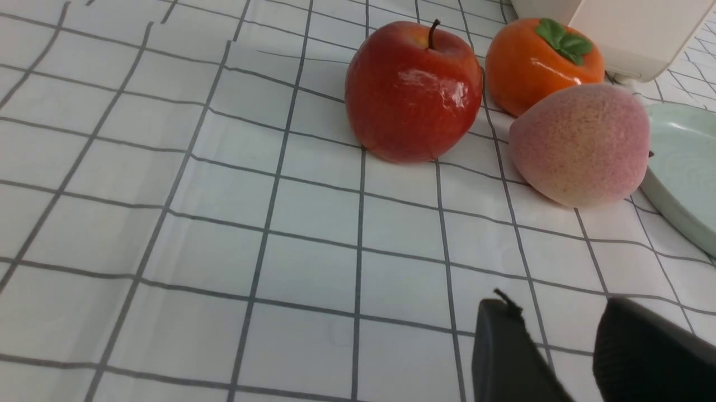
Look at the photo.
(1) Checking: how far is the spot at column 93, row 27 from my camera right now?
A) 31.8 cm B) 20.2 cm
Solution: A)
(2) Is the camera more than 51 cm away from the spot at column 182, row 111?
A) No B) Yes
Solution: A)
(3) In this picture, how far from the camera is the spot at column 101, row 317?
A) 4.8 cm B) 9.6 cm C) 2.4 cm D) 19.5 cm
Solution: D)
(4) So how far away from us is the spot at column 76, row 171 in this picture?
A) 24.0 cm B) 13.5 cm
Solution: A)
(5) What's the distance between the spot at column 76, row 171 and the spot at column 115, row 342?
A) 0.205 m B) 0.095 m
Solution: B)
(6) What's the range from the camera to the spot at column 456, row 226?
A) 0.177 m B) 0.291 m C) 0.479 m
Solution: B)
